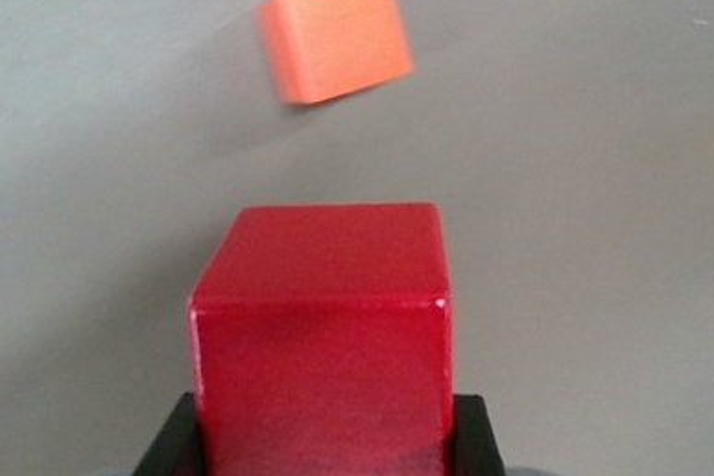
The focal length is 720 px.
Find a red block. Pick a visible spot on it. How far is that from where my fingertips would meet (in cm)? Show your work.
Where the fingertips would meet: at (329, 431), depth ≈ 16.4 cm
Red block: at (321, 301), depth ≈ 13.1 cm
Ahead = object depth − fingertip depth = 13.1 − 16.4 = -3.3 cm
Right of the fingertips ≈ 0.1 cm
Down from the fingertips ≈ -3.6 cm
Total distance = √(ahead² + right² + down²) = √((-3.3)² + 0.1² + (-3.6)²) = 4.9 cm
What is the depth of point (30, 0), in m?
0.312
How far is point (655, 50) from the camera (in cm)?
43.4
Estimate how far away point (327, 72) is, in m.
0.318
